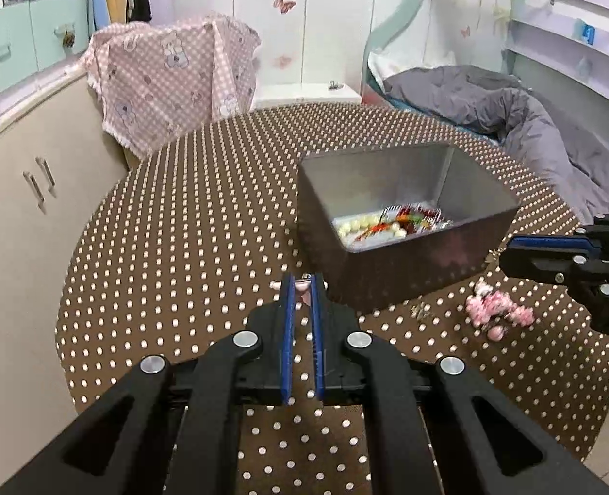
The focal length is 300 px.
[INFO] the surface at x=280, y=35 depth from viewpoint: 51.7 inches.
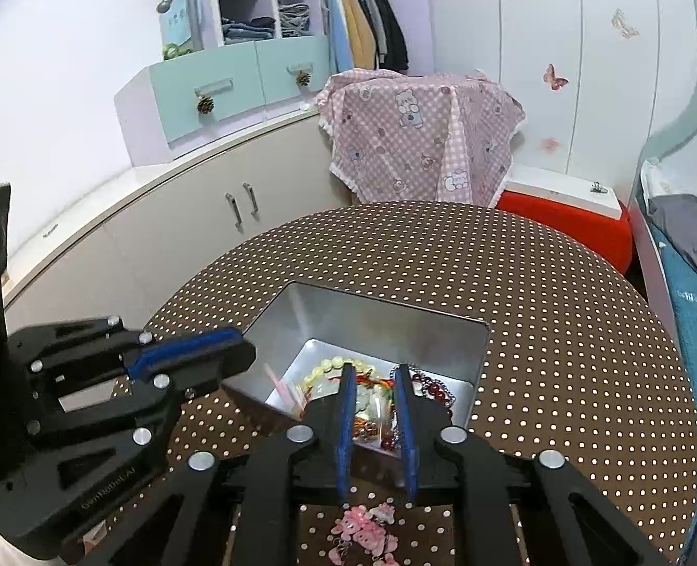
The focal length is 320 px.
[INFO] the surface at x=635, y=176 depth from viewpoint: 39.4 inches.
